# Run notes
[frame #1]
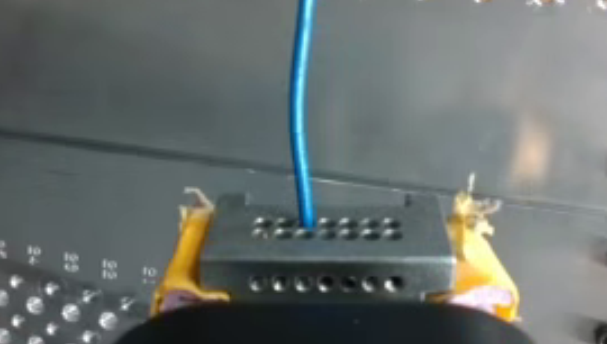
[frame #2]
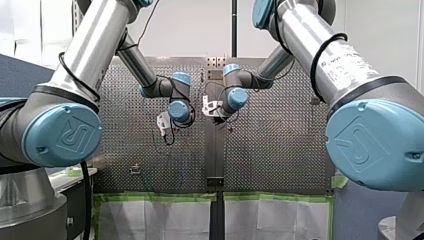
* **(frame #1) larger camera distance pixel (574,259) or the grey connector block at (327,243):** pixel (574,259)
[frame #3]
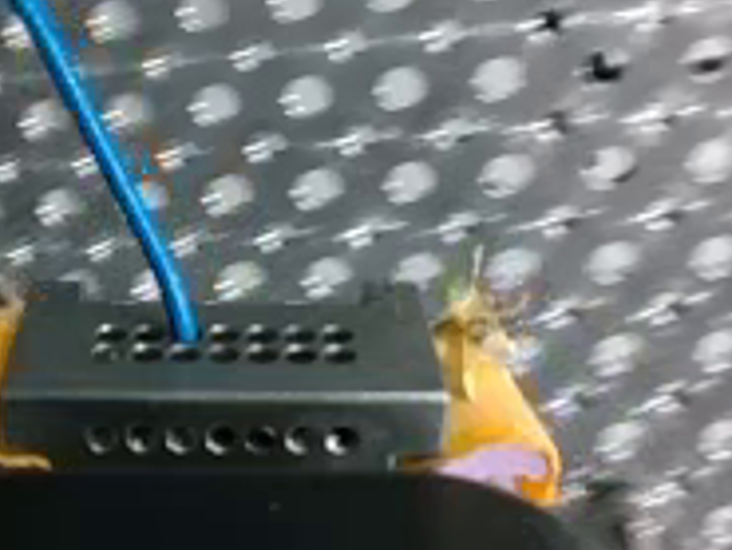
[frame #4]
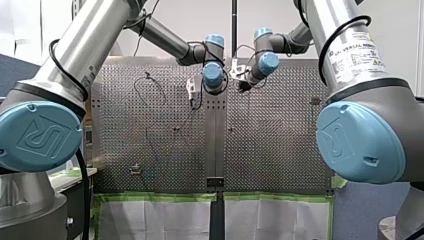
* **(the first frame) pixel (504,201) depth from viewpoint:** 24 centimeters
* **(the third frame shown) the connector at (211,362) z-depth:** 12 centimeters
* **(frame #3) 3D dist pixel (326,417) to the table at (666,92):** 15 centimeters
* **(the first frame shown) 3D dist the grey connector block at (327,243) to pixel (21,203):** 24 centimeters
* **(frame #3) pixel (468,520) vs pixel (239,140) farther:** pixel (239,140)
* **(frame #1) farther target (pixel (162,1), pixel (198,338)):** pixel (162,1)
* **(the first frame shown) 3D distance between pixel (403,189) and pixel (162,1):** 12 centimeters
